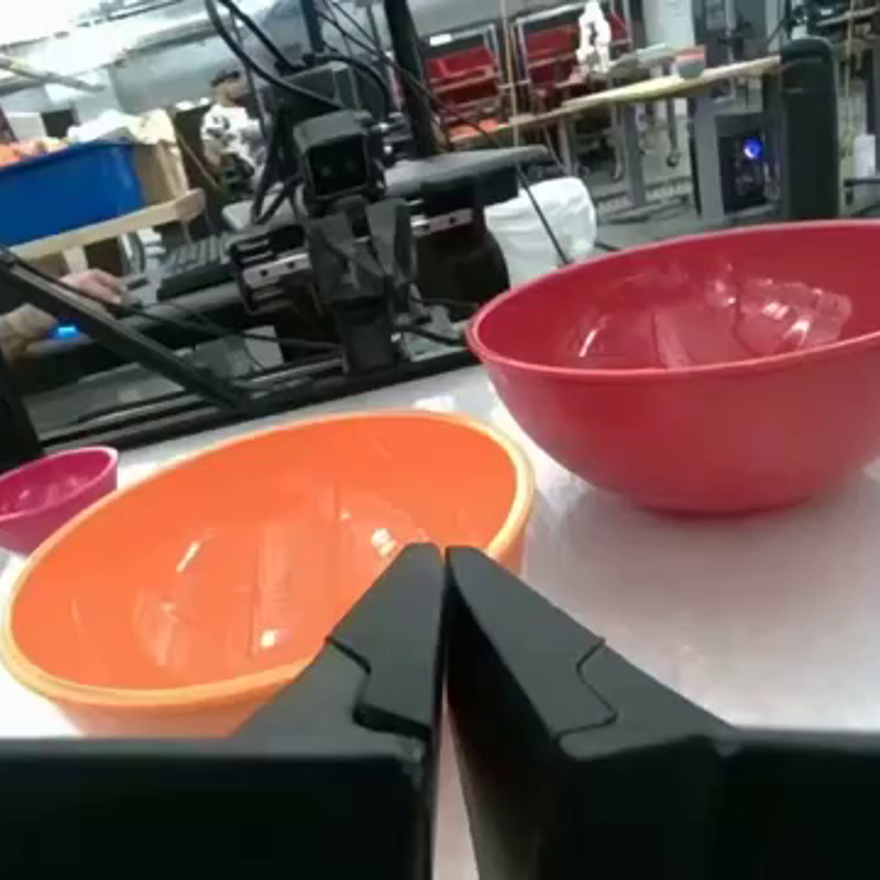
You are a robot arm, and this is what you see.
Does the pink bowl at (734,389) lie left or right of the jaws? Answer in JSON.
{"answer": "right"}
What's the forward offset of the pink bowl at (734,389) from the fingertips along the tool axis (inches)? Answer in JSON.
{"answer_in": 8.6}
